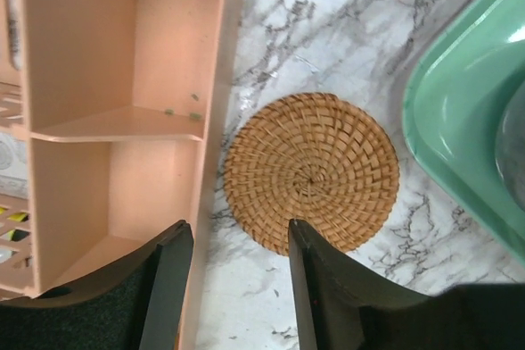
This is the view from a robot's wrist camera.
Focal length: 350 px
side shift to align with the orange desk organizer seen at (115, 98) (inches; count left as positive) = +2.9
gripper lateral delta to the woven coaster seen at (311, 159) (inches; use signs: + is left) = -1.6
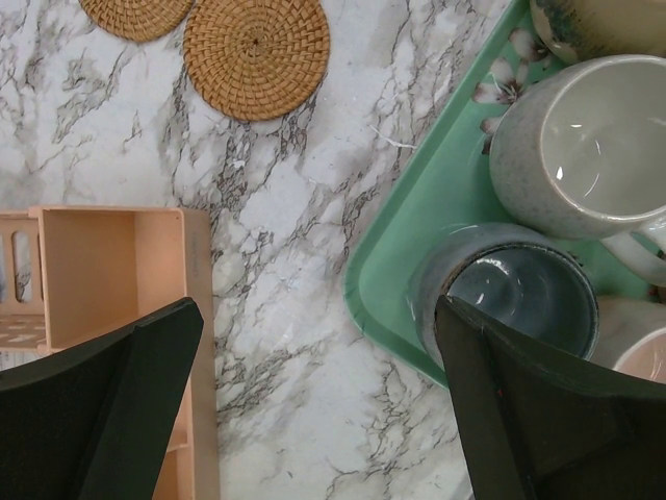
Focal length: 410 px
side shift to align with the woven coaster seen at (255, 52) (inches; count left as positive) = +1.9
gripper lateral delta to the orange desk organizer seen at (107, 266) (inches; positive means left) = +6.0
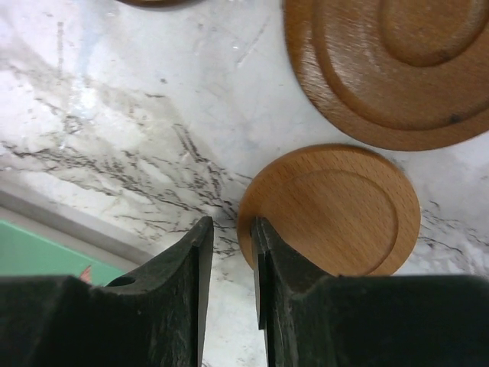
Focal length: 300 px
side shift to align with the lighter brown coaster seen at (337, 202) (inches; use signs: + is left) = -2.0
